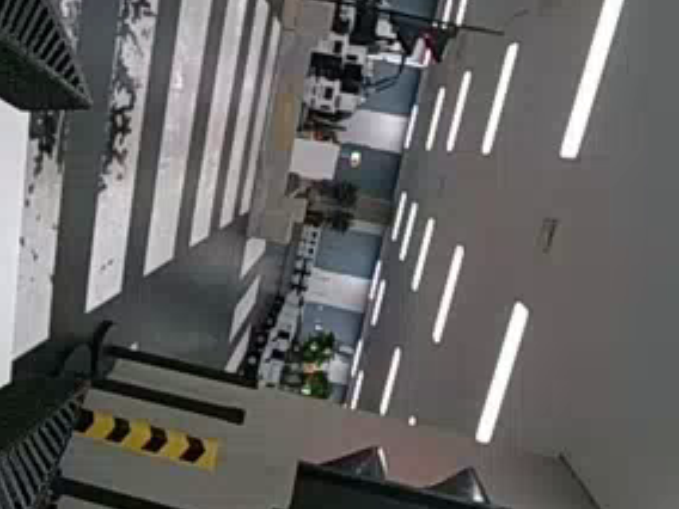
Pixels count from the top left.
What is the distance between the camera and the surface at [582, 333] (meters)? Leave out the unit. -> 3.30
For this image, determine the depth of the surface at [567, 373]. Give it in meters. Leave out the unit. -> 3.37
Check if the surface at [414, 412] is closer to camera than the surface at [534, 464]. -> No.
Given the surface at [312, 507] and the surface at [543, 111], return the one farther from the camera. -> surface at [543, 111]
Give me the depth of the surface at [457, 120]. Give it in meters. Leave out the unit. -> 8.47
